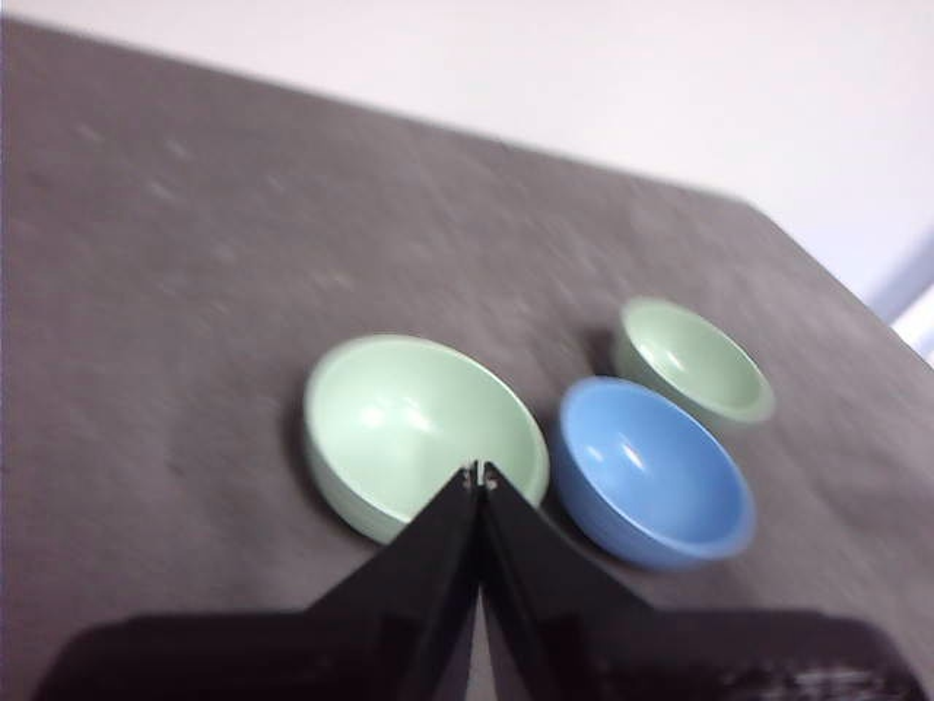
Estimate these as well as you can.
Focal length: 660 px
How far does the TCP still need to travel forward to reach the level of the blue bowl @ 647,482?
A: 30 cm
B: 14 cm
C: 7 cm
Answer: A
Determine how far the end effector tips are from the pale green bowl @ 403,409.
A: 56 cm
B: 29 cm
Answer: B
Which way should the end effector shift to line up with the blue bowl @ 647,482, left or right?
A: left
B: right
Answer: B
